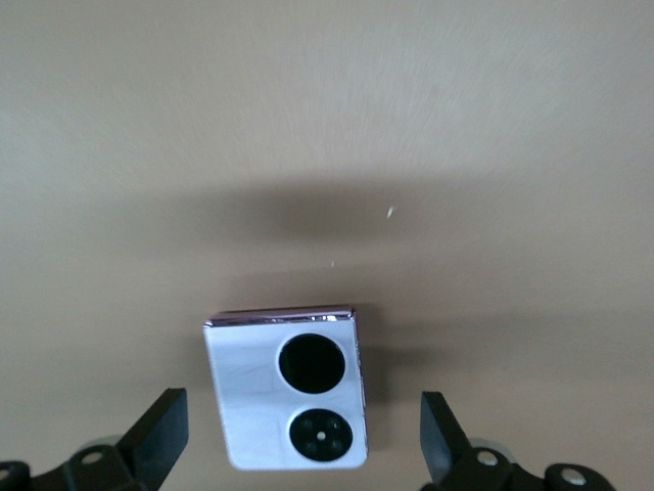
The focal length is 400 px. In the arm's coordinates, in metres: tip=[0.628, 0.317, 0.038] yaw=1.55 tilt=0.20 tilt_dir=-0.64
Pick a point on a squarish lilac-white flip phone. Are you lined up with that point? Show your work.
Squarish lilac-white flip phone: pixel (286, 396)
Going straight down, the gripper lands at: (315, 365)
Offset right in the picture ≈ -0.015 m
Offset up in the picture ≈ -0.017 m
Picture right, in the arm's axes = (cos(yaw), sin(yaw)) = (cos(1.55), sin(1.55)) = (0.021, 1.000)
Picture up, in the arm's axes = (-sin(yaw), cos(yaw)) = (-1.000, 0.021)
Move = offset right × picture right + offset up × picture up = -0.015 × (0.021, 1.000) + (-0.017) × (-1.000, 0.021) = (0.017, -0.015) m
New position = tip + move = (0.628, 0.317) + (0.017, -0.015) = (0.645, 0.302) m
Length of the move = √(0.017² + (-0.015)²) = 0.023 m
Lined up (within 0.02 m)? 0.023 ≥ 0.02, so no
